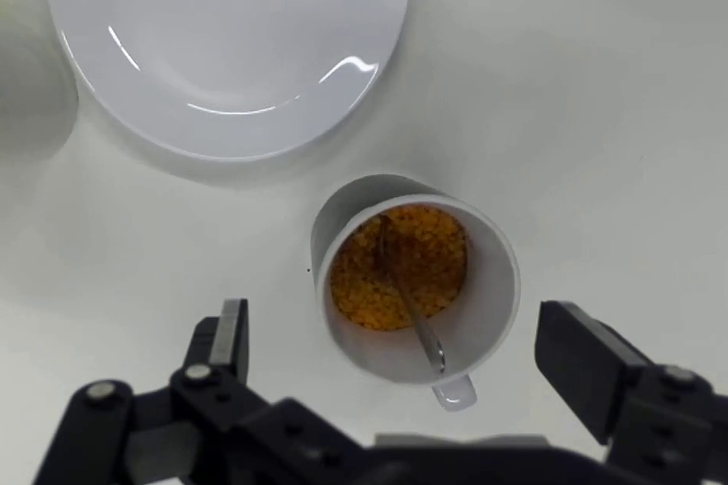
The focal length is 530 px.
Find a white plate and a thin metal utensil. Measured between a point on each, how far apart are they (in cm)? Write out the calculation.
White plate: at (229, 61), depth ≈ 29.8 cm
Thin metal utensil: at (384, 263), depth ≈ 28.3 cm
Gap across the image ≈ 14.1 cm
Depth gap = 29.8 - 28.3 = 1.5 cm
Distance = sqrt(gap across the image^2 + depth gap^2) = sqrt(14.1^2 + 1.5^2) = 14.2 cm
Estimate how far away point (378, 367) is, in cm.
24.9
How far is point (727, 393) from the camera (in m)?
0.349
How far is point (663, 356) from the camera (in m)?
0.344
